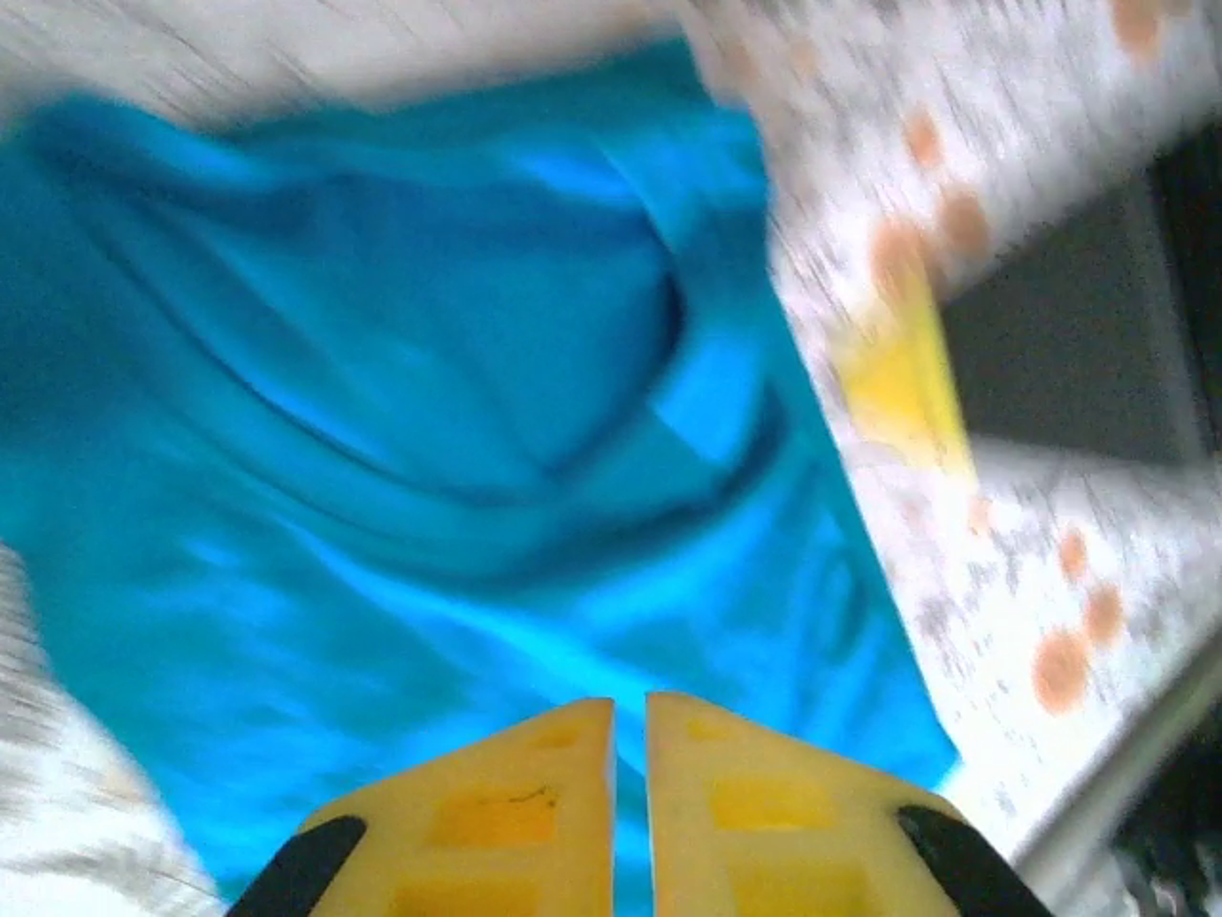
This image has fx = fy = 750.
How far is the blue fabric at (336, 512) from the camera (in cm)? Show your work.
Physical size: about 23.5 cm
Opposite edges: (37, 609), (799, 363)
Apparent size = sqrt((799 - 37)^2 + (609 - 363)^2) = 801 px
Distance from the camera = focal length * physical size / apparent size = 750 * 23.5 / 801 = 22.0 cm
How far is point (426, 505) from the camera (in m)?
0.210
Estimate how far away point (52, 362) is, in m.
0.178
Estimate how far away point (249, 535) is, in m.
0.192
